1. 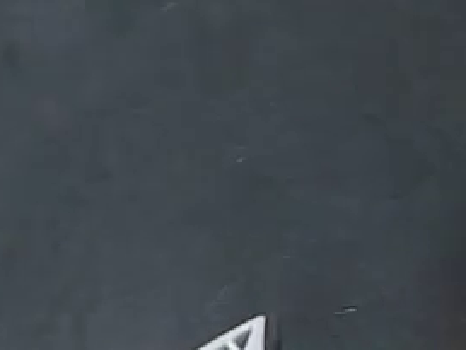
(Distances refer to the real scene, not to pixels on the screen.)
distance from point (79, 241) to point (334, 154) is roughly 71 millimeters
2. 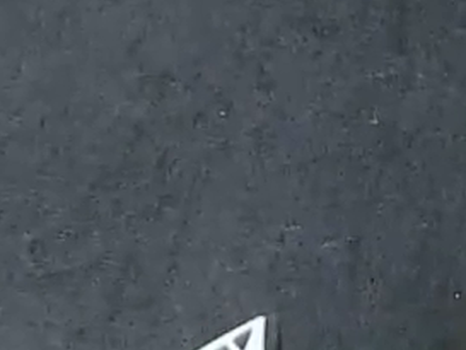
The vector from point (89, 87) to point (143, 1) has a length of 29 millimeters.
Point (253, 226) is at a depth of 192 millimeters.
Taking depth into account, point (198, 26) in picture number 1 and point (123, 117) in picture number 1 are 32 millimeters apart.
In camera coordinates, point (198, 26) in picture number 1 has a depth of 215 millimeters.
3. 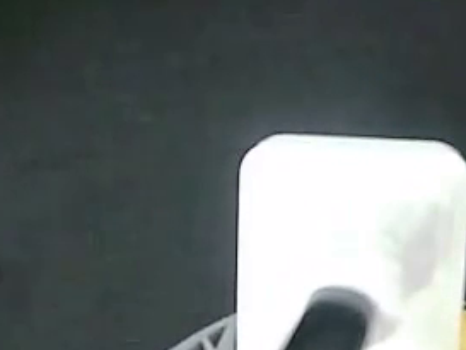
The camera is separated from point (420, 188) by 99 millimeters.
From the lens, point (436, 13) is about 151 millimeters away.
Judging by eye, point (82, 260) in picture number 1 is 209 millimeters from the camera.
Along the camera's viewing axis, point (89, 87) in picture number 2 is 214 millimeters out.
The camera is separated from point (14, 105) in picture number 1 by 224 millimeters.
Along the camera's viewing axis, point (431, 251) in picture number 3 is 100 millimeters out.
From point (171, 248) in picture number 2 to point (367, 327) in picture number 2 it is 52 millimeters.
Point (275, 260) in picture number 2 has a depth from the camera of 188 millimeters.
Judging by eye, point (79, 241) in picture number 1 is 211 millimeters from the camera.
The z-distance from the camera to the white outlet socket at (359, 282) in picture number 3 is 101 millimeters.
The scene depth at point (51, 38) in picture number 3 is 175 millimeters.
